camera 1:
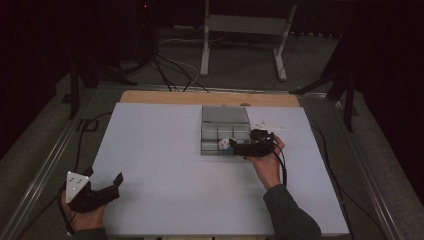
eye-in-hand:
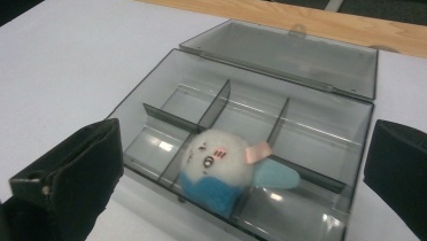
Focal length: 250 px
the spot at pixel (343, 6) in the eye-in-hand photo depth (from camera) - 147 cm
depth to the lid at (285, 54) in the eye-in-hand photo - 29 cm
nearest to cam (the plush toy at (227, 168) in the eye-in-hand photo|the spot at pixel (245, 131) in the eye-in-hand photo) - the plush toy at (227, 168) in the eye-in-hand photo
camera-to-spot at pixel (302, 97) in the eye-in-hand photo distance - 21 cm
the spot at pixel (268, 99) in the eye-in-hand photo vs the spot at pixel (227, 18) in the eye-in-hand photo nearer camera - the spot at pixel (268, 99) in the eye-in-hand photo
